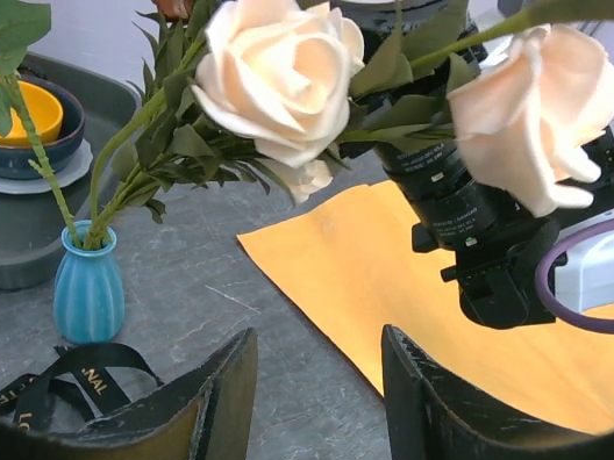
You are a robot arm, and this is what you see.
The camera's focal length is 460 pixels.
fingertip-to-bloom at pixel (x=279, y=64) distance: 95 mm
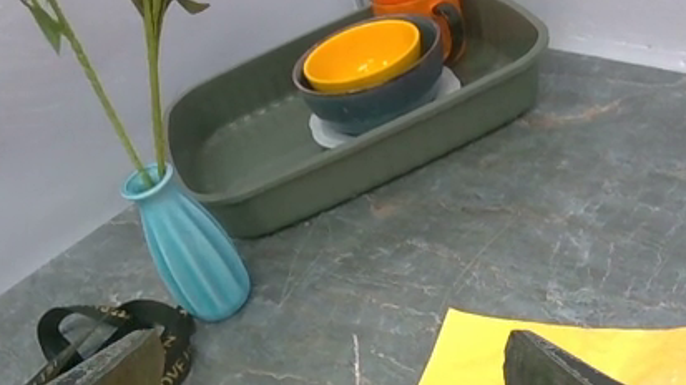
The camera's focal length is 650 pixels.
fingertip-to-vase distance: 330 mm
